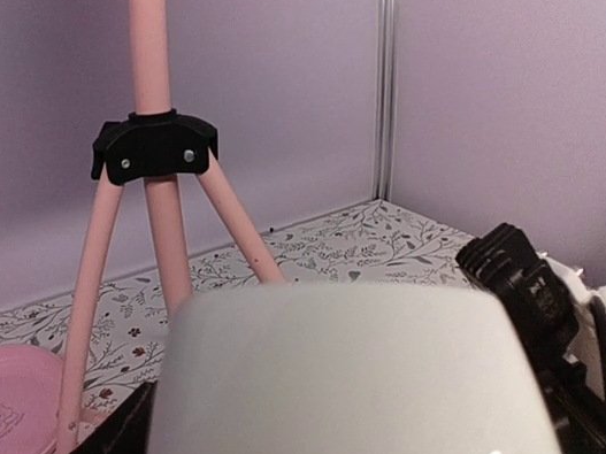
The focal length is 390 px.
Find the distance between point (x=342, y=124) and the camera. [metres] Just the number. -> 0.798
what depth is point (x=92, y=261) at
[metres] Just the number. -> 0.173
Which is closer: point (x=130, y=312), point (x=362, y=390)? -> point (x=362, y=390)
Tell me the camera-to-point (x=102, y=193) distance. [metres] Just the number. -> 0.170
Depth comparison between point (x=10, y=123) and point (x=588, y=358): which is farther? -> point (x=10, y=123)
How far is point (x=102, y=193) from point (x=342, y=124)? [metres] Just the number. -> 0.682
